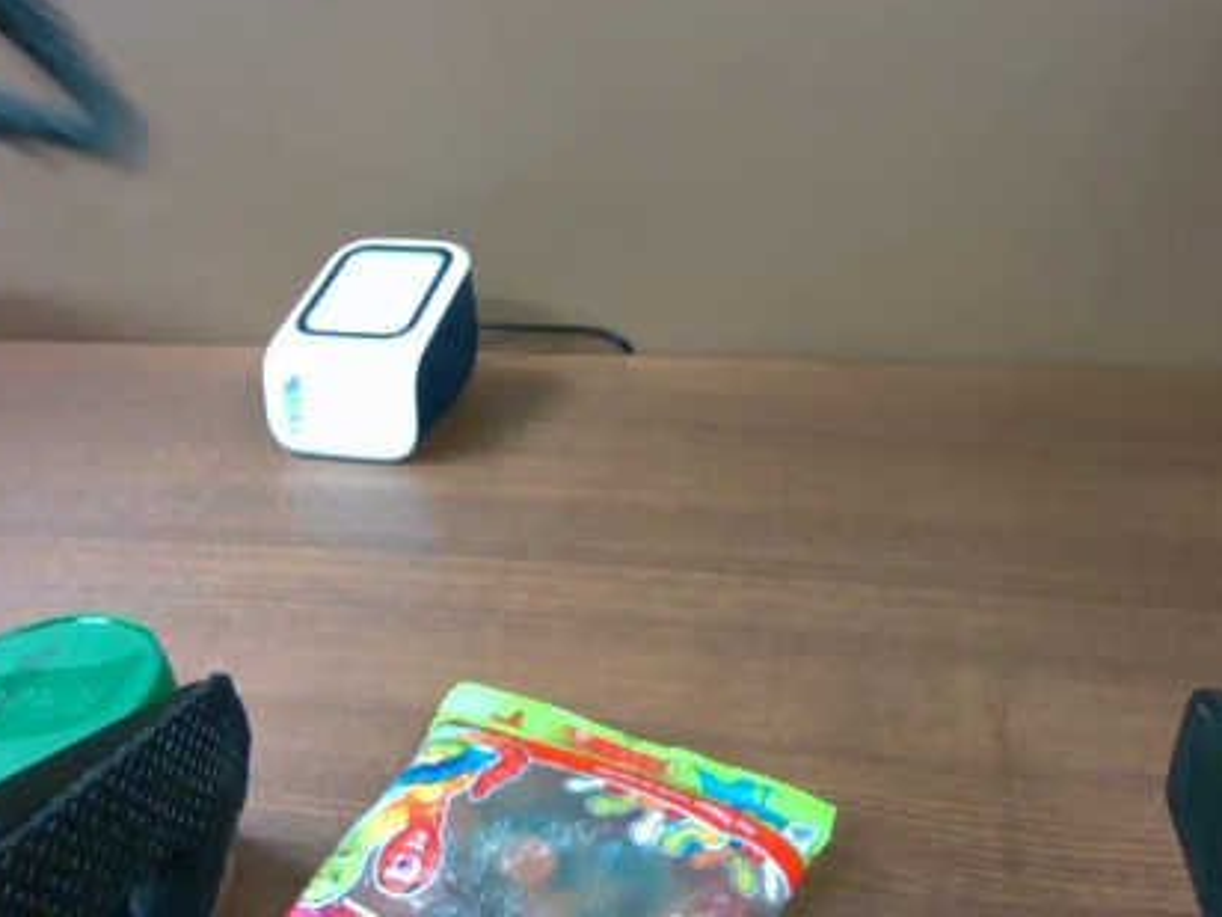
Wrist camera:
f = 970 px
<question>Would shoving the white barcode scanner rightward bring it closer to the middle of the picture?</question>
<answer>yes</answer>
<question>Should someone behind the camera, looking the same way, grab the white barcode scanner with their left or right hand if they want to reach across their body?</question>
<answer>right</answer>
